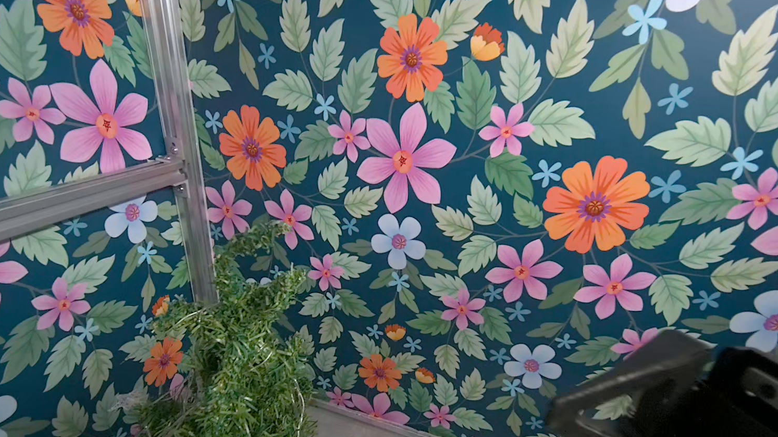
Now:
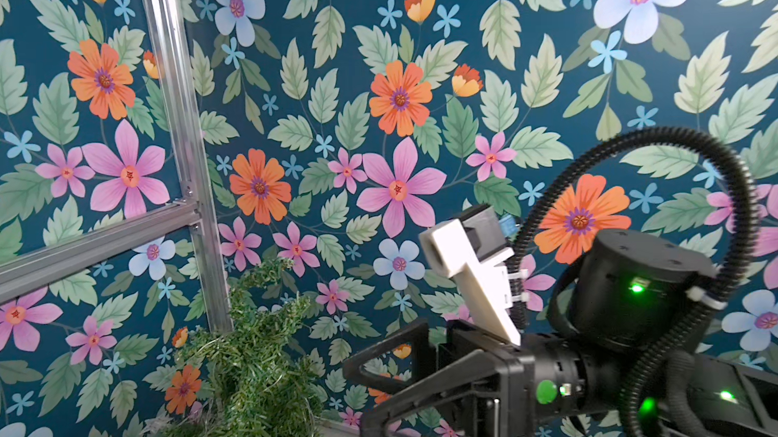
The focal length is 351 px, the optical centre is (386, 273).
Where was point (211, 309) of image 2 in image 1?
[196, 278]
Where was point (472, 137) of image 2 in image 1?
[488, 108]
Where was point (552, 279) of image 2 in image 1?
[559, 267]
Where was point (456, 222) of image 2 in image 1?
moved
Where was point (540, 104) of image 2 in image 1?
[565, 75]
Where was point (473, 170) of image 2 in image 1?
[486, 144]
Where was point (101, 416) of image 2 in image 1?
[73, 385]
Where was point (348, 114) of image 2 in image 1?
[353, 73]
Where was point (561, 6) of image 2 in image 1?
out of view
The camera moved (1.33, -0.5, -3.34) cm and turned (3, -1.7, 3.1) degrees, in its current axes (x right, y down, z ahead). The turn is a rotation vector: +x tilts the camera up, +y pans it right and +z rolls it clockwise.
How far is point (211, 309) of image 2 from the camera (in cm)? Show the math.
Match in image 1: (196, 278)
Lens distortion: small
Without the rotation = (196, 278) rotated by (-3, 1.7, -3.1) degrees = (210, 306)
Shift in y = 306 - 309 = -3 px, too small to triangulate
Estimated depth ≈ 72.5 cm
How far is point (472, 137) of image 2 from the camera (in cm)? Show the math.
Match in image 1: (488, 108)
Lens distortion: small, but non-square pixels can throw off triangulation
Estimated depth ≈ 48.2 cm
